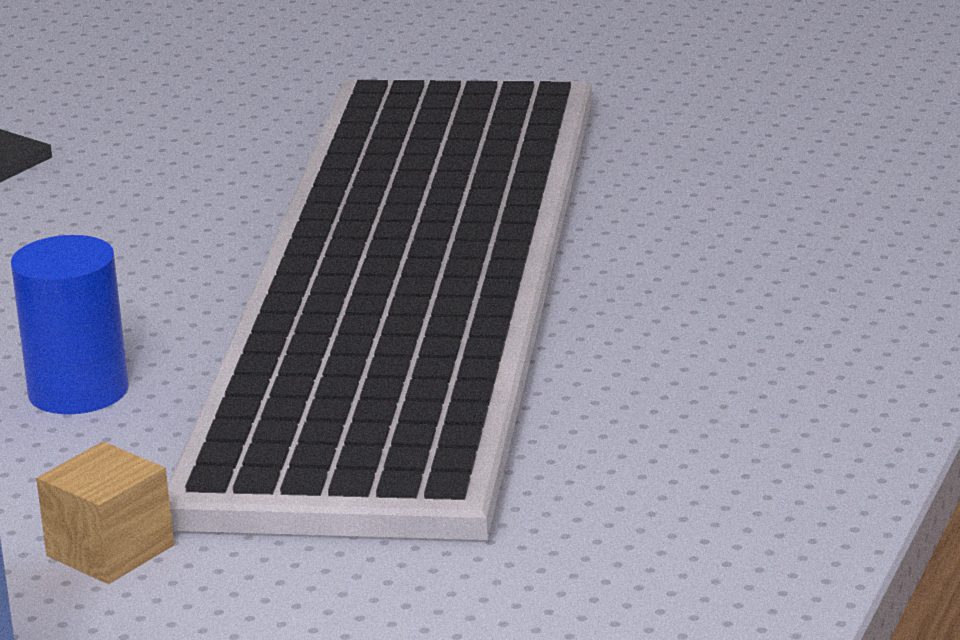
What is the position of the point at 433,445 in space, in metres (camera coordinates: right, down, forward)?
(-0.019, 0.050, 1.185)

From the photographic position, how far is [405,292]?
1302 millimetres

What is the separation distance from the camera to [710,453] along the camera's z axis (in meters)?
1.197

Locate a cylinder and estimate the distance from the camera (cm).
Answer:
(70, 324), 123.1 cm

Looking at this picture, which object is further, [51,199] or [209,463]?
[51,199]

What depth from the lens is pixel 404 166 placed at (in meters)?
1.423

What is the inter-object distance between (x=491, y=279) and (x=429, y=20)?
365mm

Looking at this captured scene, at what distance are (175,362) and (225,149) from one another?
230 mm

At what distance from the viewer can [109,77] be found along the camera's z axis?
158.7 centimetres

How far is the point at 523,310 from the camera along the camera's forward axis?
1.288 meters

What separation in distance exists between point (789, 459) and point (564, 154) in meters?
0.293

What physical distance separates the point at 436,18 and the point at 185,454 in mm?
516

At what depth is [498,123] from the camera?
146.6cm

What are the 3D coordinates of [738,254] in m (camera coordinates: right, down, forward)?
(0.119, -0.030, 1.360)

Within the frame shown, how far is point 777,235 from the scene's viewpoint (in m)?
1.376

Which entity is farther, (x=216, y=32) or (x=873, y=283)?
(x=216, y=32)

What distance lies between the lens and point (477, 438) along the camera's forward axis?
1.182 meters

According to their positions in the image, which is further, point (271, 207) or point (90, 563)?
point (271, 207)
